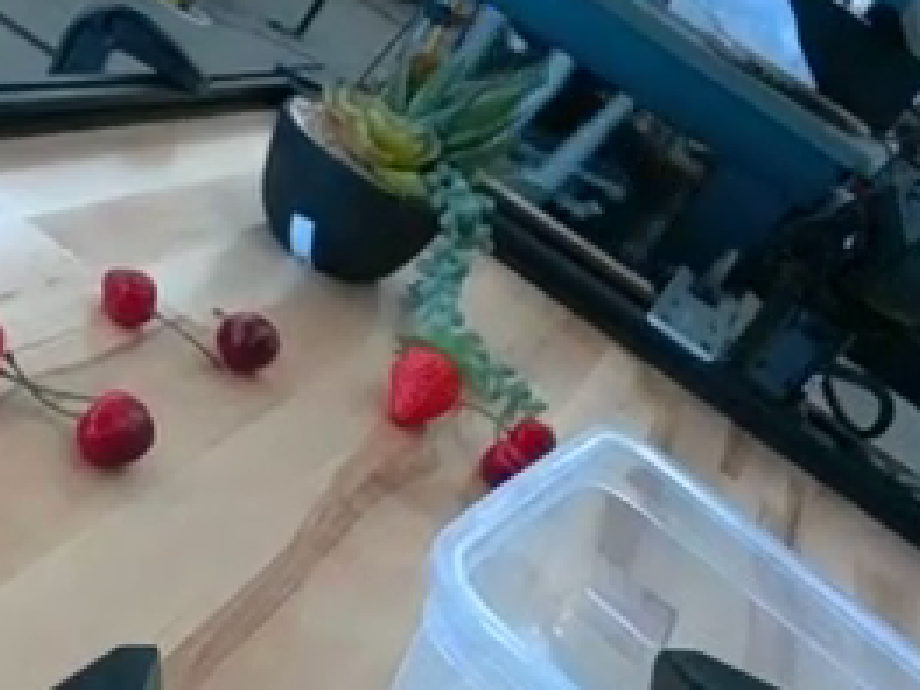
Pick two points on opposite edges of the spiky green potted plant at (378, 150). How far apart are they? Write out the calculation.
True size ≈ 13.5 cm
Edge pixels: (290, 251), (461, 57)
Size in the image = sqrt((461 - 290)^2 + (251 - 57)^2) = 259 px
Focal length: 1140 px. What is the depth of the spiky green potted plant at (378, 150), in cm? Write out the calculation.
Depth = focal length * true size / size in the image = 1140 * 13.5 / 259 = 59.4 cm
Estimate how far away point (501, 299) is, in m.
0.723
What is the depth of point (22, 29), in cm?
264.2
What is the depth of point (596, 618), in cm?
41.8
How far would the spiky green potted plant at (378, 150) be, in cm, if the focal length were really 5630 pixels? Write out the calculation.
Depth = focal length * true size / size in the image = 5630 * 13.5 / 259 = 293.5 cm
